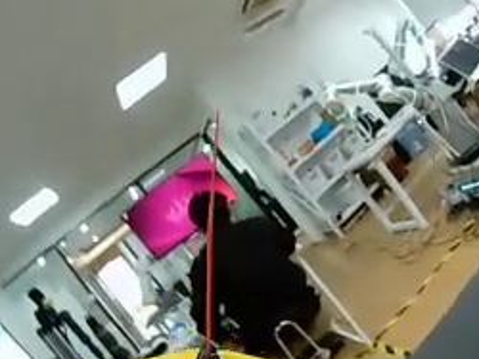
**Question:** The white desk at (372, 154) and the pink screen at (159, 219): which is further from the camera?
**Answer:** the white desk

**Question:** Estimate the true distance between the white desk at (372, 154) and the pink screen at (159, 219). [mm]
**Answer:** That's roughly 1662 millimetres.

